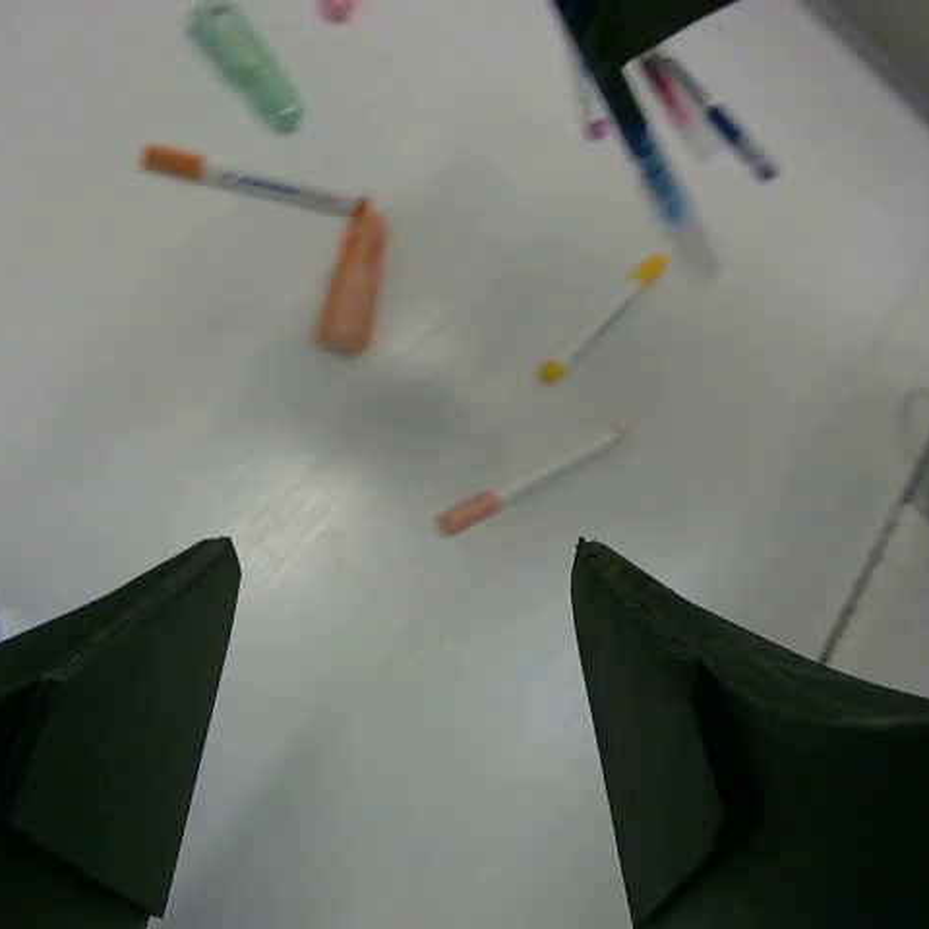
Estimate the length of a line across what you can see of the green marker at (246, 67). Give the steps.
True size ≈ 2.8 cm
Endpoints: (231, 80), (268, 49)
Apparent size = √((268 − 231)² + (80 − 49)²) = 48 px
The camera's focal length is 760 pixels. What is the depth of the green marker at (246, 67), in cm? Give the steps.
Depth = focal length × true size / apparent size = 760 × 2.8 / 48 = 44.3 cm
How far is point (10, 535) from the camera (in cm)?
34.1
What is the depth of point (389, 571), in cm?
38.7
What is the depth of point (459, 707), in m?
0.380
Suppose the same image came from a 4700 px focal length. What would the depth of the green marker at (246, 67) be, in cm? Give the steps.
Depth = focal length × true size / apparent size = 4700 × 2.8 / 48 = 274.2 cm
